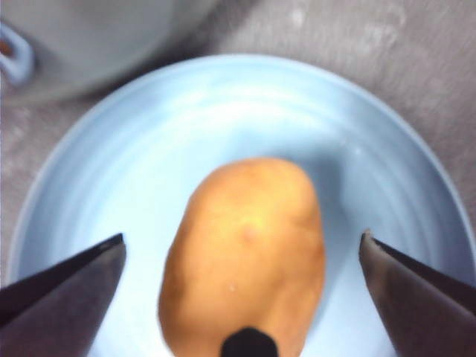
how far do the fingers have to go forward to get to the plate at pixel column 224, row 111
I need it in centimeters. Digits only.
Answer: 5.6
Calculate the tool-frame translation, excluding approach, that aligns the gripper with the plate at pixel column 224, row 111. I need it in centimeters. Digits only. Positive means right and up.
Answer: -1.0, 4.2
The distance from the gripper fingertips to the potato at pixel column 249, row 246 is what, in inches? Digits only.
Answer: 1.0
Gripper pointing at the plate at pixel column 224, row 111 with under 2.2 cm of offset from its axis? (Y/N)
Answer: N
